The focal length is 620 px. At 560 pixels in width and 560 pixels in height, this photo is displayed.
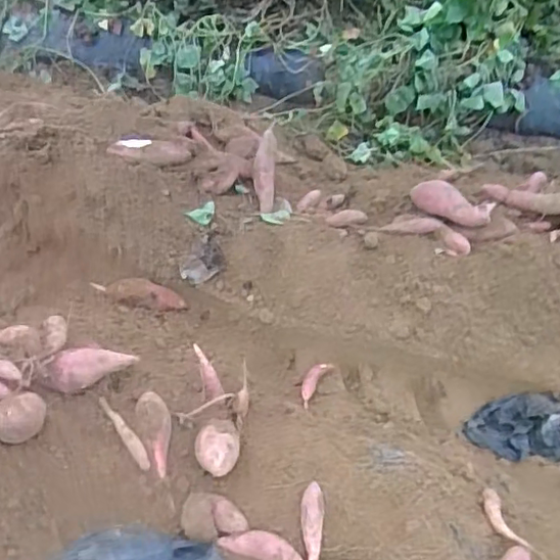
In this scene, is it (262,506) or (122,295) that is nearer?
(262,506)

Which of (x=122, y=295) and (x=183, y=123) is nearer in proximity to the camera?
(x=122, y=295)

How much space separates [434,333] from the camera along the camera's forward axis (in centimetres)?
151.1

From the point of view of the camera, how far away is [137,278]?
1640 millimetres

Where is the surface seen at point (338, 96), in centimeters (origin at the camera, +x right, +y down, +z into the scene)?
(20.9, -66.0, 224.5)

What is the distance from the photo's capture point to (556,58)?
2.131 metres

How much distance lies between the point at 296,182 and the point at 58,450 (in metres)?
1.133

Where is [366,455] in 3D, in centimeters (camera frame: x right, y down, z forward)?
(17.5, 36.0, 130.8)

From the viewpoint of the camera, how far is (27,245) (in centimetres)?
168.3

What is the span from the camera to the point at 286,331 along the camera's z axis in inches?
63.22

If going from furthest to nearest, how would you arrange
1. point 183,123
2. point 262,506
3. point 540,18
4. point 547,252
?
point 540,18 → point 183,123 → point 547,252 → point 262,506

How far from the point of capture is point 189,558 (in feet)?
3.644

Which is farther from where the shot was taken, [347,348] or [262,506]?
[347,348]

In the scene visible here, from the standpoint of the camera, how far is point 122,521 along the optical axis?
1128 mm

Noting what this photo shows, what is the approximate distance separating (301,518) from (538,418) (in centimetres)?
61.0

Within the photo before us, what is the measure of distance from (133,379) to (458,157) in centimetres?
143.1

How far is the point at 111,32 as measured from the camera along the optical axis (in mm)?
2558

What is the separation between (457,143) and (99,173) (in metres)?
1.227

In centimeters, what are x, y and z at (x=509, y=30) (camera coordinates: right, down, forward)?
(72.1, -79.1, 201.4)

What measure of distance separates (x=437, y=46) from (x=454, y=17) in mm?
96

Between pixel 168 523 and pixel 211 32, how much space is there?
73.16 inches

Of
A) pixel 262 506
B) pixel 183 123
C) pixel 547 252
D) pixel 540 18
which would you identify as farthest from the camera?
pixel 540 18

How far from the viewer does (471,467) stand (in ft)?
4.536
